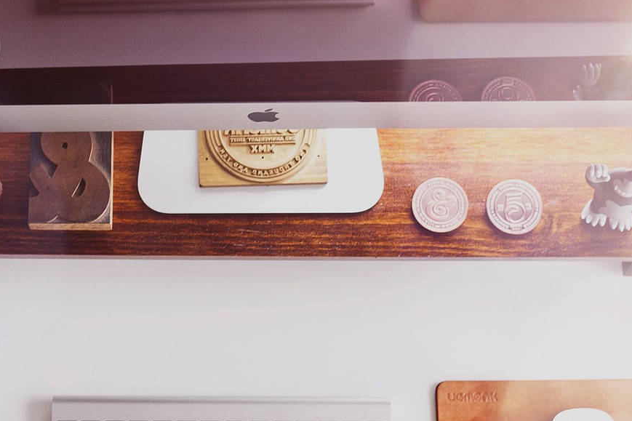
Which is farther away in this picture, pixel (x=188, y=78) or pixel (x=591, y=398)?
pixel (x=591, y=398)

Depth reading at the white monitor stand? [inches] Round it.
34 inches

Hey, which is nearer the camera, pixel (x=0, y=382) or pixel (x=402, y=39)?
pixel (x=402, y=39)

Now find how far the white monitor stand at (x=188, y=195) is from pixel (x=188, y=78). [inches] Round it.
7 inches

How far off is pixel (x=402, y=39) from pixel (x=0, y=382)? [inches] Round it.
18 inches

